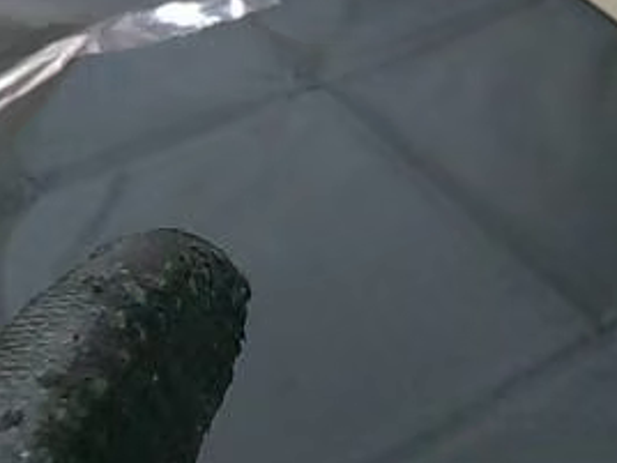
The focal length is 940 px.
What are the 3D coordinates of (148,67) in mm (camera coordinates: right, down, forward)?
(-70, -73, 432)

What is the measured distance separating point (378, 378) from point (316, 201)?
3.40 inches

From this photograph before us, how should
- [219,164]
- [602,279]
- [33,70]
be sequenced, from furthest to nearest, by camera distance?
[33,70] → [219,164] → [602,279]

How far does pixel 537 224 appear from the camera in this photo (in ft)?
0.841

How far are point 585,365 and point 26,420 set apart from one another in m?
0.164

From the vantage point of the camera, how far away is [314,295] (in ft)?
0.857

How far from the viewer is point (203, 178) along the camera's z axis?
1.094ft

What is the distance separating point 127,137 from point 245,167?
2.66 inches

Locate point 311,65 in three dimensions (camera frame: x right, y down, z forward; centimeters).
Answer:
(0.2, -6.8, 38.6)

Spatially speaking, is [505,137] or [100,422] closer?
[100,422]

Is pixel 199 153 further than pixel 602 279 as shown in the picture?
Yes

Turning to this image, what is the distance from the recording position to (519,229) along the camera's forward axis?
25.8 cm

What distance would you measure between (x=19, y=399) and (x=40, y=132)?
0.351 meters

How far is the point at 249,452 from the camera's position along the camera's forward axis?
22.1 cm

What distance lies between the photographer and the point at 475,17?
0.382 meters

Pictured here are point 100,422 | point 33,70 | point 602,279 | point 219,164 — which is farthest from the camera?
point 33,70

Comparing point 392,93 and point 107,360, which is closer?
point 107,360

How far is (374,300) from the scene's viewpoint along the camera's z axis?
0.825 ft

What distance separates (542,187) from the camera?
0.270m

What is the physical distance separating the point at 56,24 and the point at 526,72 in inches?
11.43

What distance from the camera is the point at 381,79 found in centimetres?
35.9

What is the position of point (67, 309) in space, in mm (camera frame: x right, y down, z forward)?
(-19, 6, 80)

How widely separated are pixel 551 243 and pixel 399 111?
102 mm
